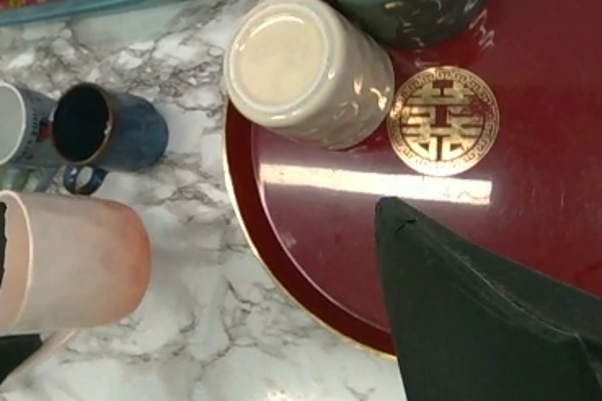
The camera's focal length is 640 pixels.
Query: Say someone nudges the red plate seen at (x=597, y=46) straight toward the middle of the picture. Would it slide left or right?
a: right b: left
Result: b
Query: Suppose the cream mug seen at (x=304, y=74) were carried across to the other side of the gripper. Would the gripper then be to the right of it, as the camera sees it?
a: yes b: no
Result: a
